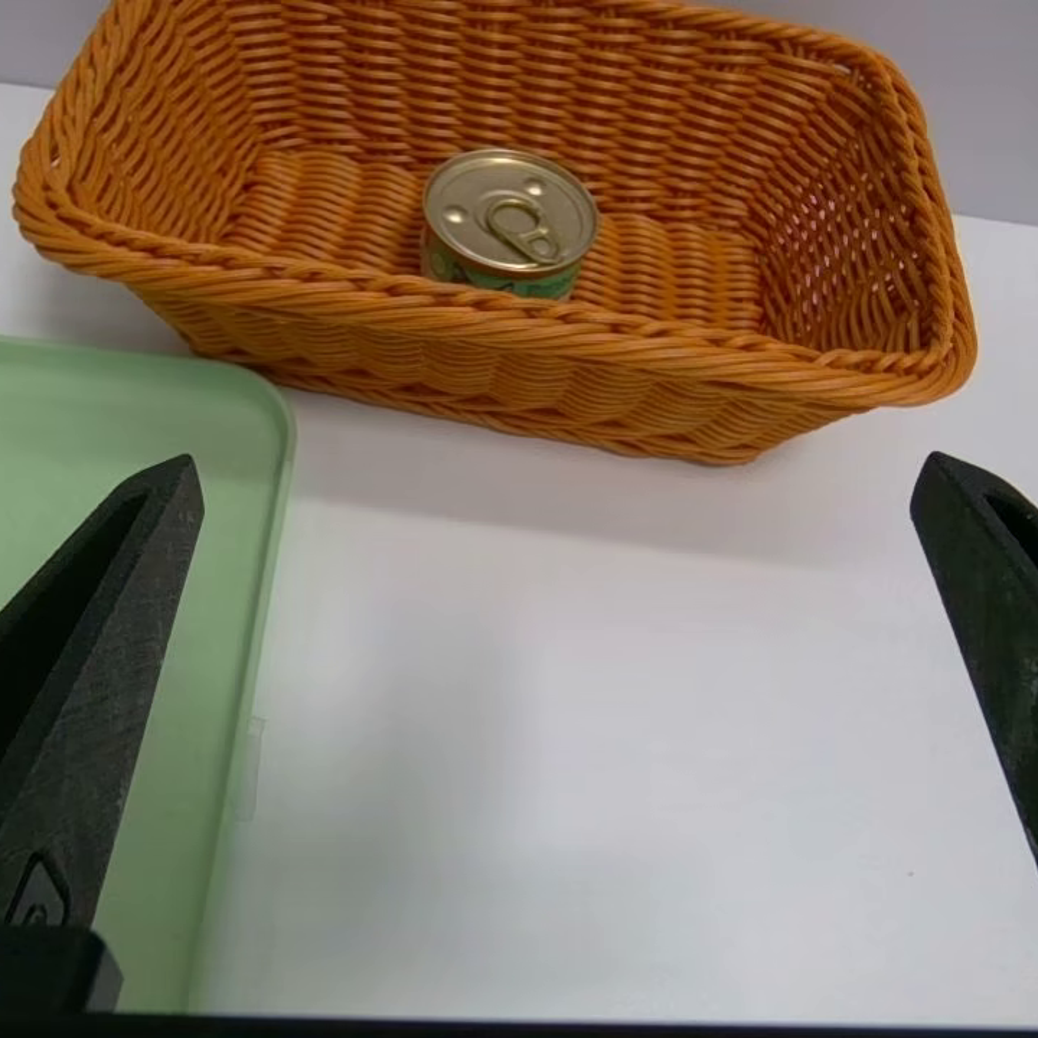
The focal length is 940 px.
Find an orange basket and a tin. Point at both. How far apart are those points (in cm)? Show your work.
Orange basket: at (482, 297), depth ≈ 26.7 cm
Tin: at (508, 224), depth ≈ 34.8 cm
Gap in the image plane ≈ 4.8 cm
Depth gap = 34.8 − 26.7 = 8.1 cm
Distance = √(gap in the image plane² + depth gap²) = √(4.8² + 8.1²) = 9.4 cm
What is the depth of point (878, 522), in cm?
35.6
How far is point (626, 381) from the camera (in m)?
0.297
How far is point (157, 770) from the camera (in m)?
0.270
